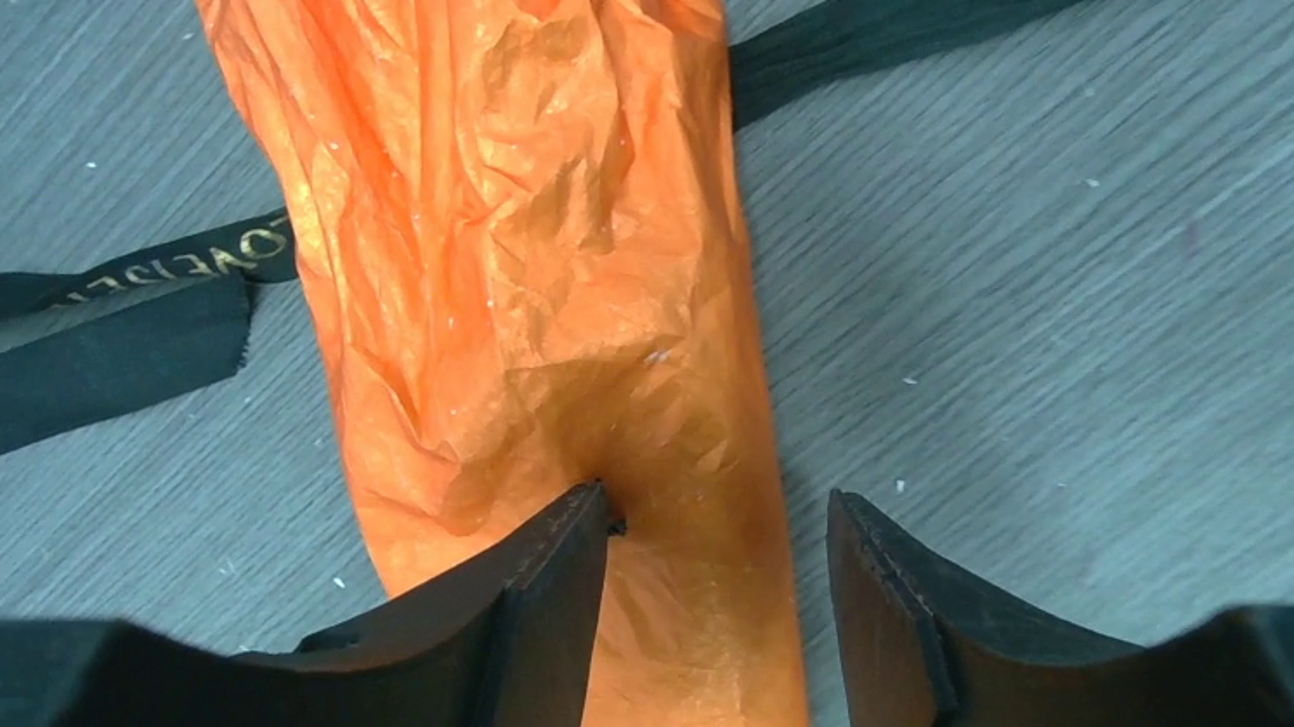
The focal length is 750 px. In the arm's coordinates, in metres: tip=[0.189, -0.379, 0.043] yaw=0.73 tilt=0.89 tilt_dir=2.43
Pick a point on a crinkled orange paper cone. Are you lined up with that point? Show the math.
Crinkled orange paper cone: pixel (531, 295)
Going straight down, the gripper lands at: (710, 510)
Error right in the image ≈ -0.026 m
Error up in the image ≈ 0.040 m
Image right, in the arm's axes = (cos(yaw), sin(yaw)) = (cos(0.73), sin(0.73)) = (0.745, 0.667)
Image up, in the arm's axes = (-sin(yaw), cos(yaw)) = (-0.667, 0.745)
Move = error right × image right + error up × image up = -0.026 × (0.745, 0.667) + 0.040 × (-0.667, 0.745) = (-0.046, 0.012) m
Target = tip + move = (0.189, -0.379) + (-0.046, 0.012) = (0.143, -0.367) m
Length of the move = √((-0.046)² + 0.012²) = 0.048 m
Lined up (within 0.02 m)? 0.048 ≥ 0.02, so no
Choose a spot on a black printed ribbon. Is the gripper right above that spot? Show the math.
Black printed ribbon: pixel (130, 320)
Going straight down, the gripper lands at: (710, 510)
Error right in the image ≈ -0.156 m
Error up in the image ≈ 0.044 m
Image right, in the arm's axes = (cos(yaw), sin(yaw)) = (cos(0.73), sin(0.73)) = (0.745, 0.667)
Image up, in the arm's axes = (-sin(yaw), cos(yaw)) = (-0.667, 0.745)
Move = error right × image right + error up × image up = -0.156 × (0.745, 0.667) + 0.044 × (-0.667, 0.745) = (-0.146, -0.071) m
Target = tip + move = (0.189, -0.379) + (-0.146, -0.071) = (0.043, -0.450) m
Length of the move = √((-0.146)² + (-0.071)²) = 0.162 m
Lined up (within 0.02 m)? 0.162 ≥ 0.02, so no
